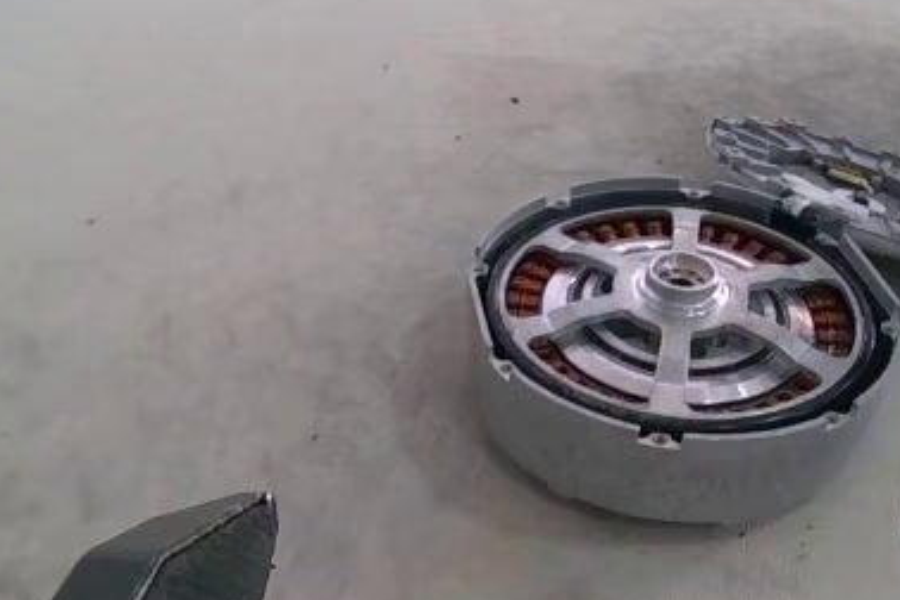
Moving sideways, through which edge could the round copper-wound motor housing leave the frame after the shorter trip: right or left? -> Right
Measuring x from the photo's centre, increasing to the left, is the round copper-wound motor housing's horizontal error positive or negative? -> Negative
